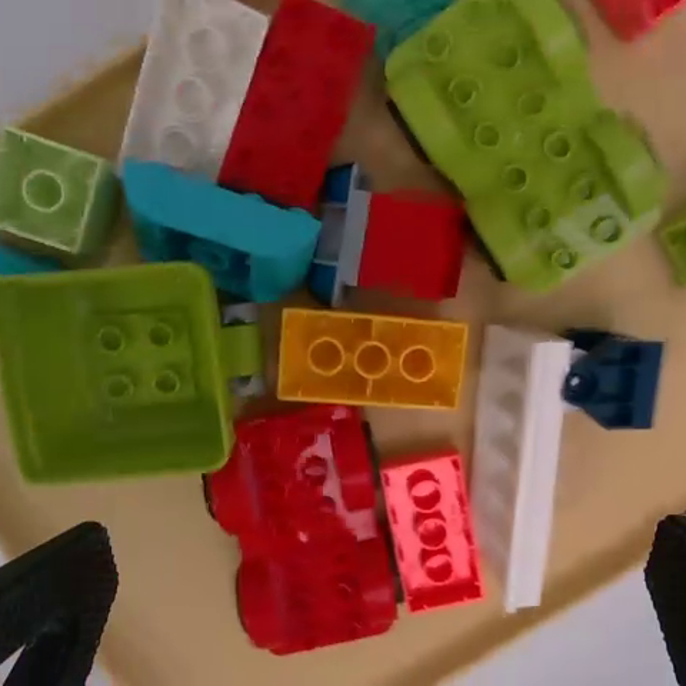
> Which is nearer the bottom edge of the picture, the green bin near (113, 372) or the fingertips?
the fingertips
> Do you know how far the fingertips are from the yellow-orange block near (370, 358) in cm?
10.3
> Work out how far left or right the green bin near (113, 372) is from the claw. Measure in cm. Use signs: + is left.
+8.7
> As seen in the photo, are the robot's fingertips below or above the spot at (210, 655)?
above
